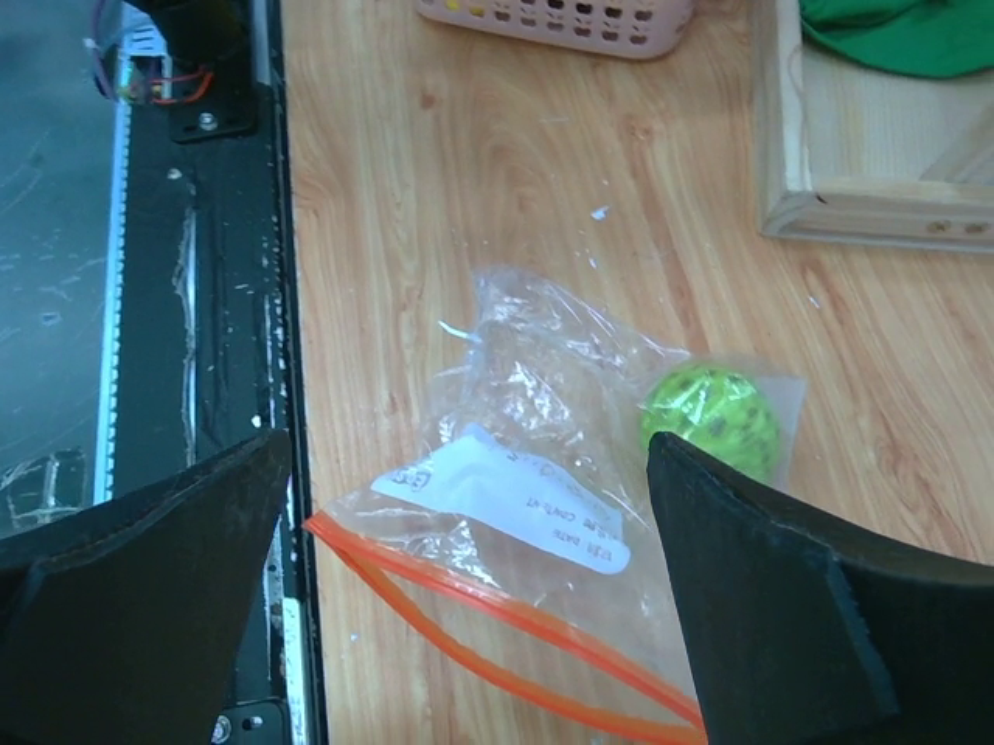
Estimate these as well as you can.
Left/right direction to push the green leafy ball to the bag at [513, 544]: left.
Toward the bag at [513, 544], the green leafy ball must move in the image in this vertical direction: down.
